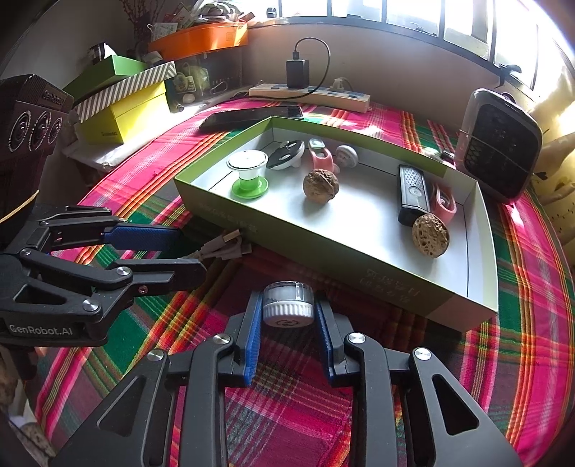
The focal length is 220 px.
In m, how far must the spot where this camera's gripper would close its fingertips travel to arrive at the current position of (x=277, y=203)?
0.087

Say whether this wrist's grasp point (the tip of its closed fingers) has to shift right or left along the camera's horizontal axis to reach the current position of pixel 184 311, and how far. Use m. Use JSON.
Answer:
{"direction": "left", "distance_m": 0.066}

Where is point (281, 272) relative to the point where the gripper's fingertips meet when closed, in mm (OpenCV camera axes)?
(-4, -16, 15)

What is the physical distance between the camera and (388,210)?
0.572 ft

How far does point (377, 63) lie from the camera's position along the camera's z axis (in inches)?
14.39

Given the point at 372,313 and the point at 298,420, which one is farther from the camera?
the point at 372,313

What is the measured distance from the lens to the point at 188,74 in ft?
1.361

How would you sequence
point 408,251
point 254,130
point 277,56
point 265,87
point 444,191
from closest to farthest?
point 408,251 → point 444,191 → point 254,130 → point 265,87 → point 277,56

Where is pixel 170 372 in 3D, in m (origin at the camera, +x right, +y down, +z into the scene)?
(-0.041, 0.047, 0.062)

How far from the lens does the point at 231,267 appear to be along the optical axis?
14.7 cm

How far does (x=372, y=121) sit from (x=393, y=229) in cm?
25.5

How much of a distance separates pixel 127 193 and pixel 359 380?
0.933 feet

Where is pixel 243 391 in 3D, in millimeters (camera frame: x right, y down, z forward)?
(-22, 80, 97)

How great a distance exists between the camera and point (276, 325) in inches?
4.34

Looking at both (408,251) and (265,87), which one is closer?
(408,251)

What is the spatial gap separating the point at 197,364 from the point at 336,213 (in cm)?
14.6

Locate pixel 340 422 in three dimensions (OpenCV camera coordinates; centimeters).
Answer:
(2.8, 9.4, 8.4)

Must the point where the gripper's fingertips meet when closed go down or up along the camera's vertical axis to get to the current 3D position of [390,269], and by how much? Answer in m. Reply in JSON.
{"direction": "up", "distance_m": 0.022}

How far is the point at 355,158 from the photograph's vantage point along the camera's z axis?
7.73 inches

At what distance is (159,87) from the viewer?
1.108 feet

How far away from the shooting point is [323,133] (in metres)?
0.216

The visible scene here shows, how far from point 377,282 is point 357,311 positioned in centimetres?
2.3

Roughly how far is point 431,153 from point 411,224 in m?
0.189

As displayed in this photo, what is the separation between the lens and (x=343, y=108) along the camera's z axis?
35.6 cm

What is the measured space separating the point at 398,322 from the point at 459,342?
0.052 m

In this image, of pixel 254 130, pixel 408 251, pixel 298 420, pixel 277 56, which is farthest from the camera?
pixel 277 56

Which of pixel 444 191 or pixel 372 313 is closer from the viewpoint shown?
pixel 372 313
